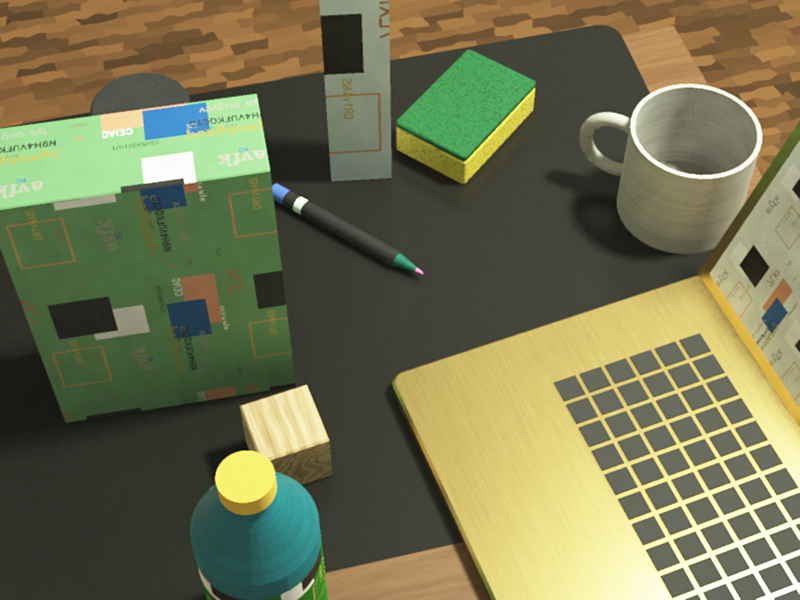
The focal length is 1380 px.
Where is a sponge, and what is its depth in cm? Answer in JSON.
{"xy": [465, 115], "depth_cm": 105.4}
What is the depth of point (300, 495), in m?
0.742
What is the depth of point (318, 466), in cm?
88.7
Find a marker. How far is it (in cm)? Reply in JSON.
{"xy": [342, 228], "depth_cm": 101.4}
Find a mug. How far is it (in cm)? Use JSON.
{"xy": [684, 145], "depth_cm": 104.8}
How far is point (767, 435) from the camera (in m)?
0.905
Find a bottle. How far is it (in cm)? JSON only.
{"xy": [257, 535], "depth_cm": 71.2}
